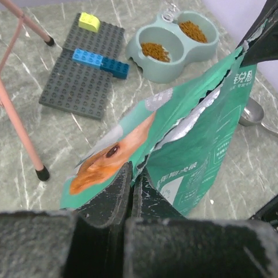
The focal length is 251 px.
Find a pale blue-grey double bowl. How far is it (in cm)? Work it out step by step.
Position in the image: (174, 70)
Edge pixels: (156, 17), (185, 66)
Span in the image = √((185 - 156)² + (66 - 17)²) = 57 px
Physical span ≈ 15.6 cm
Depth = focal length × physical span / span in the image = 251 × 15.6 / 57 = 68.7 cm
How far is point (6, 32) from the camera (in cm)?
57.0
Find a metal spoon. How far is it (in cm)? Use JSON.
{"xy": [252, 115], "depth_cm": 66.7}
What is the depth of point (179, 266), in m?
0.03
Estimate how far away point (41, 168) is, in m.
0.43
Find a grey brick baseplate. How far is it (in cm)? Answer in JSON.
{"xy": [84, 69], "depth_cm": 56.2}
